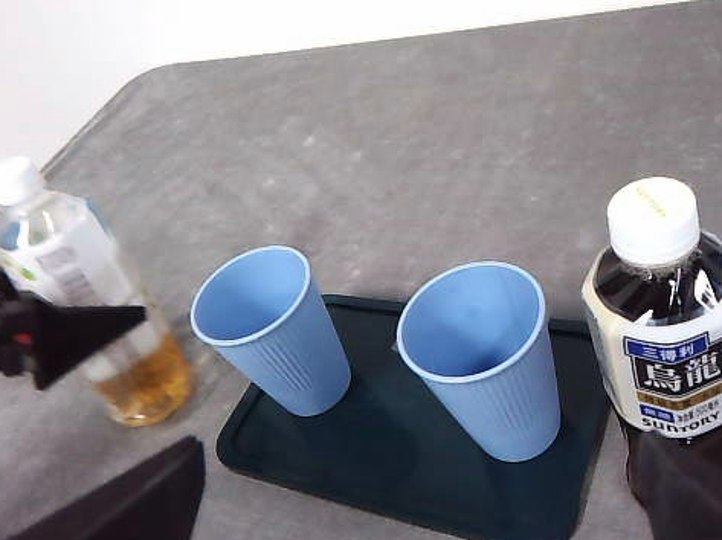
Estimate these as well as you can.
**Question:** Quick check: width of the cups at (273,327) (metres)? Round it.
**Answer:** 0.07

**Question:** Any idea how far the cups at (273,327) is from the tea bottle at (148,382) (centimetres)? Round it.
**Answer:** 16

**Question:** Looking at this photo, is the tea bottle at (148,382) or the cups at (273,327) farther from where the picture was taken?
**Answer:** tea bottle

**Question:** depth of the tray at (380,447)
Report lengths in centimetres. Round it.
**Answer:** 46

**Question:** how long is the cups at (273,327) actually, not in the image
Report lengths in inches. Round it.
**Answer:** 5

